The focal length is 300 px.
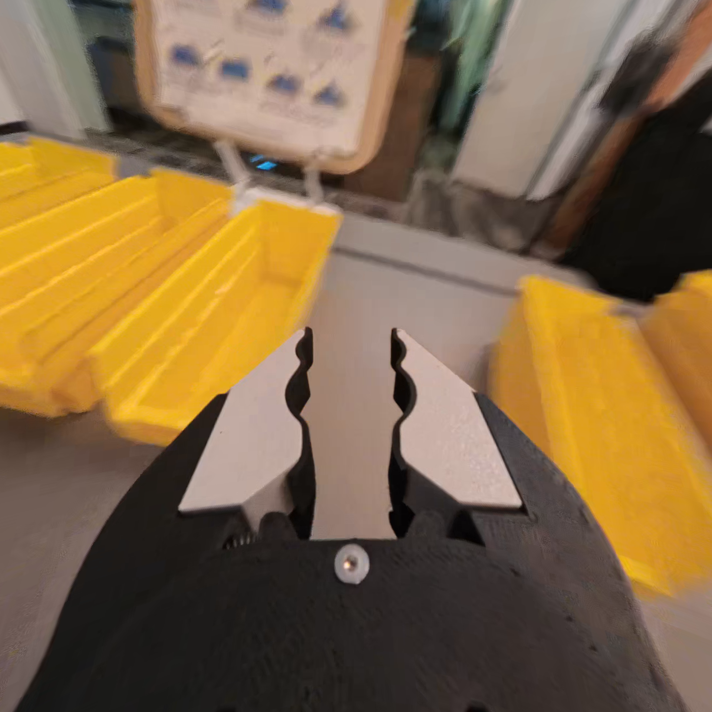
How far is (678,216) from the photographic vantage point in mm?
711

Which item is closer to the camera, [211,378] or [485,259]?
[211,378]

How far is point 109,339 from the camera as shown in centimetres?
19.0

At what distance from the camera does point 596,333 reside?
1.213 feet

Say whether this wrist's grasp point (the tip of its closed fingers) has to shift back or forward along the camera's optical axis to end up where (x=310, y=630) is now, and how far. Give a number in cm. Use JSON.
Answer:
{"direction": "back", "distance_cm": 11.0}

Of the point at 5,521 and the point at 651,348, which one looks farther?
the point at 651,348

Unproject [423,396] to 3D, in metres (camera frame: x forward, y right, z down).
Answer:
(0.092, 0.021, 0.012)

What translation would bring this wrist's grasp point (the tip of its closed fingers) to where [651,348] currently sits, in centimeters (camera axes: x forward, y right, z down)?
(34.4, 49.4, 0.1)

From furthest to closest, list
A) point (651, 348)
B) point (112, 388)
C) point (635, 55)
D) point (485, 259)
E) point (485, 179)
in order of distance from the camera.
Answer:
point (485, 179) → point (635, 55) → point (485, 259) → point (651, 348) → point (112, 388)

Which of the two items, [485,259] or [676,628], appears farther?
[485,259]

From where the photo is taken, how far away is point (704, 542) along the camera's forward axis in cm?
19.8

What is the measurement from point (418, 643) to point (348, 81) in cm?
53.6

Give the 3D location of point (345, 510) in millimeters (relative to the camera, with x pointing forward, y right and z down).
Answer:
(244, -9, 126)

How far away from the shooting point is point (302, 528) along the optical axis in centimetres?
22.7

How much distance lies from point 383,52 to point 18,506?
0.584 meters

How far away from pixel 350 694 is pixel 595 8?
4544mm

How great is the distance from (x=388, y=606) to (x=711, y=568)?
28.5 cm

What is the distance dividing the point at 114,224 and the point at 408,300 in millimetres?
378

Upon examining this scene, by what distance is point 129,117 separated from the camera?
10.188 feet

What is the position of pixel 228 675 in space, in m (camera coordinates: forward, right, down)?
(0.039, -0.017, 0.042)

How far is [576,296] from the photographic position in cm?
37.7

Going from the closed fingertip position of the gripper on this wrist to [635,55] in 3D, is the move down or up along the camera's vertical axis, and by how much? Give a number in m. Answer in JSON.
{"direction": "up", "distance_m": 1.589}

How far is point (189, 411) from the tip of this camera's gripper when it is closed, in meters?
0.205

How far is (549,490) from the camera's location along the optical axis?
66 mm

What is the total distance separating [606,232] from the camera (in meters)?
0.730

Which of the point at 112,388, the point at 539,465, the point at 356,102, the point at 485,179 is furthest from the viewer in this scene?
the point at 485,179

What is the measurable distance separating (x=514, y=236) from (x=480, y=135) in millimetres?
1543
